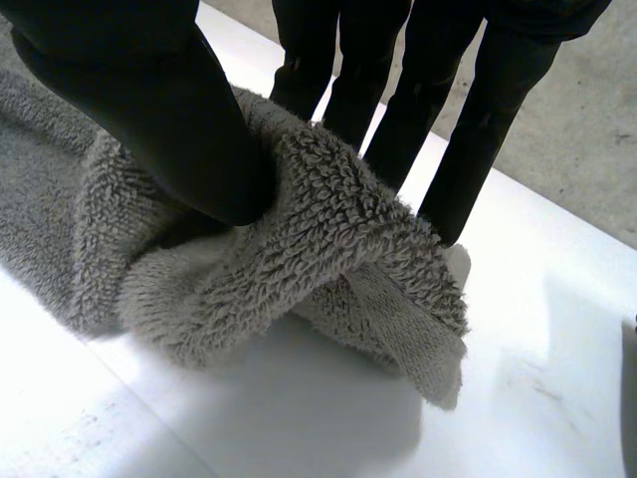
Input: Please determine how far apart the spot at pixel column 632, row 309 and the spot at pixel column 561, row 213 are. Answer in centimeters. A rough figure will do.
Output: 19 centimeters.
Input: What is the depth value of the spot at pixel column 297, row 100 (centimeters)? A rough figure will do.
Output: 14 centimeters.
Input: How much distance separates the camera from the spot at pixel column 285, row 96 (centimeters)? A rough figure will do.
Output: 14 centimeters.
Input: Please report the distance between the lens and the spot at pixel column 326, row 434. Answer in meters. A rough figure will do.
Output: 0.17 meters.
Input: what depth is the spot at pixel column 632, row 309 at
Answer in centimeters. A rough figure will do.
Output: 35 centimeters.
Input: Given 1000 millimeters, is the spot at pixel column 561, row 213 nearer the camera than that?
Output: Yep.
